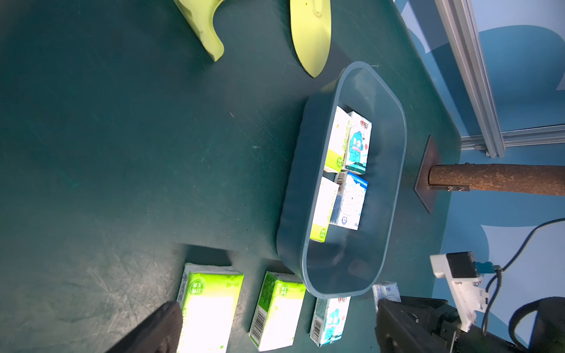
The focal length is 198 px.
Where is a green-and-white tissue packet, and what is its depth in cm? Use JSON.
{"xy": [275, 308], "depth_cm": 21.7}
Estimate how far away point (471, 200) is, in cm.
62.3
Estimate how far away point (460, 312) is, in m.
0.262
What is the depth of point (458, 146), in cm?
63.3
